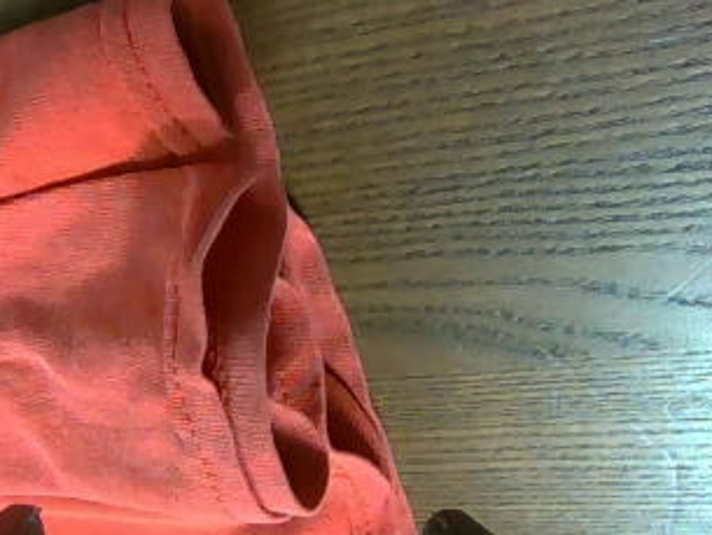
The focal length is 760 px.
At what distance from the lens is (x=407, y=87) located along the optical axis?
5.42 inches

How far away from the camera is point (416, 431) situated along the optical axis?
0.173 meters

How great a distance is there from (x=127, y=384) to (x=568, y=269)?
85 mm

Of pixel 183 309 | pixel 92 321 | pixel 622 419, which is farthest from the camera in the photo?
pixel 622 419

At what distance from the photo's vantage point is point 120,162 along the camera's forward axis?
0.450 ft

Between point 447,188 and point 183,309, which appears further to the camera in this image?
point 447,188

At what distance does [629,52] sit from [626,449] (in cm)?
8.2

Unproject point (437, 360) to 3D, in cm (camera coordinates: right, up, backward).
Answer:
(1.6, -2.0, -16.3)

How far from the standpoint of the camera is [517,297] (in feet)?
0.506

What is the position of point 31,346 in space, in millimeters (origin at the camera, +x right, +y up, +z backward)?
(-67, -16, -148)

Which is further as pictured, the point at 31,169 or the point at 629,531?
the point at 629,531

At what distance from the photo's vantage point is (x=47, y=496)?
0.174 metres

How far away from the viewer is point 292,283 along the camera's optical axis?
0.501 feet

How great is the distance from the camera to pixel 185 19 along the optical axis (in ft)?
0.410

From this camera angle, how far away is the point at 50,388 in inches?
5.89

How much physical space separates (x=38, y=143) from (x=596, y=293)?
109 millimetres

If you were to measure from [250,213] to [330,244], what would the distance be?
0.030m

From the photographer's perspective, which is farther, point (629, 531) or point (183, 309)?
point (629, 531)

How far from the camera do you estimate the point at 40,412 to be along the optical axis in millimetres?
153

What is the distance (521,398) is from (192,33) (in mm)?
99

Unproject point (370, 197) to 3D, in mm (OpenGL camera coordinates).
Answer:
(2, 13, -148)

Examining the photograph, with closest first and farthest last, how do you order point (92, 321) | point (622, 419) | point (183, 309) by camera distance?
point (183, 309)
point (92, 321)
point (622, 419)
